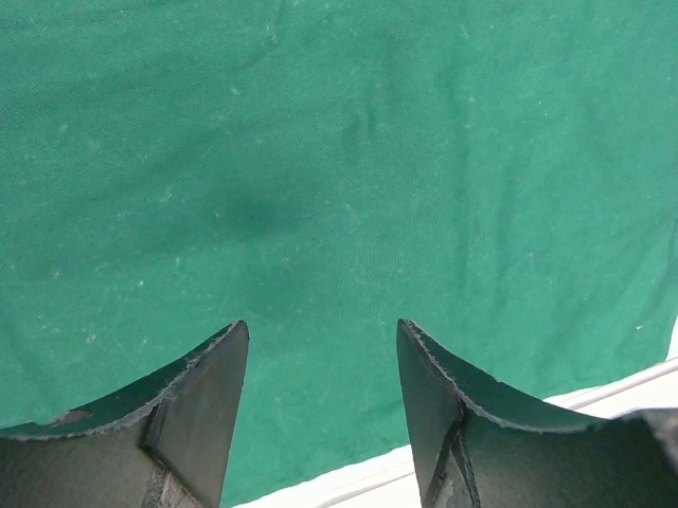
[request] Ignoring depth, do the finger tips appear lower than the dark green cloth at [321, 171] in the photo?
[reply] Yes
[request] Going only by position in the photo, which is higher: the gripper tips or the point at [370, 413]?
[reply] The gripper tips
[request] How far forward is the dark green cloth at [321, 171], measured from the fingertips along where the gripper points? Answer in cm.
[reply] Around 8.3 centimeters
